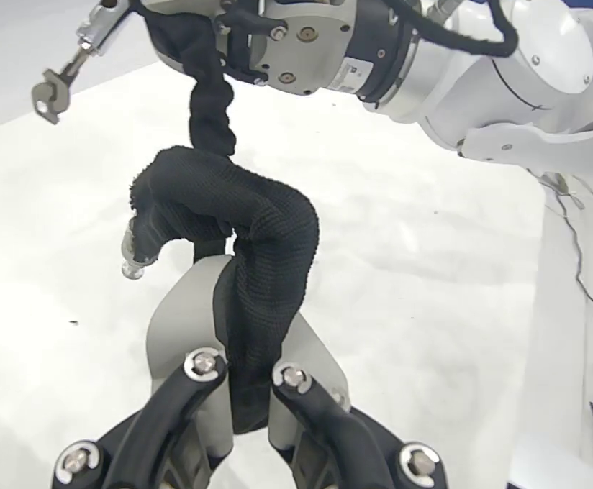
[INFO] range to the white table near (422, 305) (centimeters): 36.1
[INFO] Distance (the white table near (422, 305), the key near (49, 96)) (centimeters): 35.3
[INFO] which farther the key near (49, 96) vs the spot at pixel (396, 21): spot at pixel (396, 21)
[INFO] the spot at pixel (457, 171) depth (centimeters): 55.0
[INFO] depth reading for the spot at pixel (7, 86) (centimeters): 128.6
